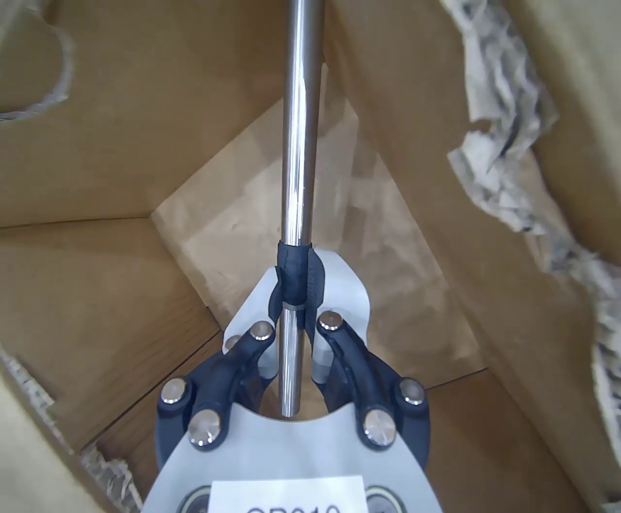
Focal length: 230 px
<question>Camera-to-surface at x=368, y=149 range? Use cm. A rough figure will do.</question>
<answer>18 centimetres</answer>
<question>Camera-to-surface at x=83, y=164 range? Use cm. A rough figure will do.</question>
<answer>14 centimetres</answer>
<question>Camera-to-surface at x=121, y=20 range? Use cm. A rough figure will do.</question>
<answer>8 centimetres</answer>
